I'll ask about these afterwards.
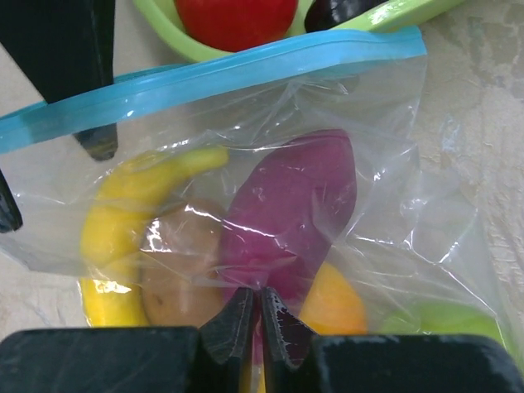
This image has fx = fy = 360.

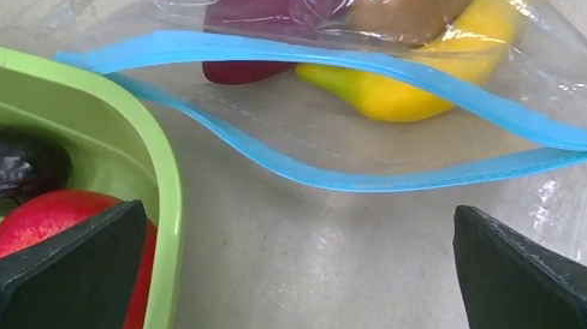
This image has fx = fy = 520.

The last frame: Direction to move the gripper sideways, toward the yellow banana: right.
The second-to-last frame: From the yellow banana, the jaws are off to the right as seen in the photo.
